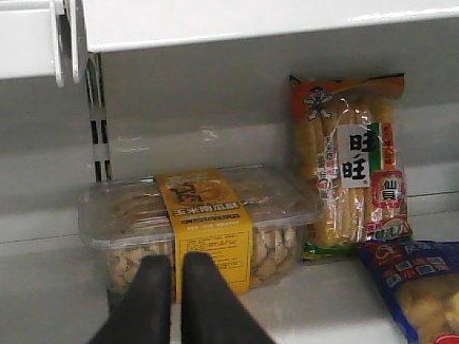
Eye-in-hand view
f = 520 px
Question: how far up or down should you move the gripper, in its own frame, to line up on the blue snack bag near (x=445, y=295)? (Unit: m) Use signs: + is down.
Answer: 0.191

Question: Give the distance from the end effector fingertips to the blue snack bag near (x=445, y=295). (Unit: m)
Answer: 0.405

